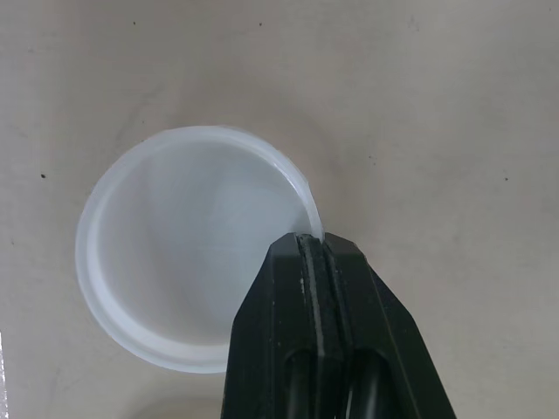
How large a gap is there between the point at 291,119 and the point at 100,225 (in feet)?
0.202

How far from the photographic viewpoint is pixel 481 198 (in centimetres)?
10.5

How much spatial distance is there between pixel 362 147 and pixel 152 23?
7.1cm

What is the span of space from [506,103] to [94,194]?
0.120 metres

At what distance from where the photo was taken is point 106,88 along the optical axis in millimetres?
103

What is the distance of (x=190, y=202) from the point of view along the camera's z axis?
10.3cm

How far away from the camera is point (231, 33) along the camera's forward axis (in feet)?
0.323

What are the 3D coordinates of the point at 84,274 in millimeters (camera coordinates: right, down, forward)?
(-56, 19, 99)

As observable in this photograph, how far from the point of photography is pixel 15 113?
108 millimetres

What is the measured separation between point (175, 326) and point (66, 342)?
0.157 ft

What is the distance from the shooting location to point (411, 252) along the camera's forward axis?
10.9 centimetres

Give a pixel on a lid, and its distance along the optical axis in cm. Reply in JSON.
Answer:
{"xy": [167, 263], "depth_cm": 10.5}

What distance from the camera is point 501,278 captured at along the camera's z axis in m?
0.110

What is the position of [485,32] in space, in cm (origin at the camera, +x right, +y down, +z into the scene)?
(5.8, -5.0, 9.7)

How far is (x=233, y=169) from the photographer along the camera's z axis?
0.323ft
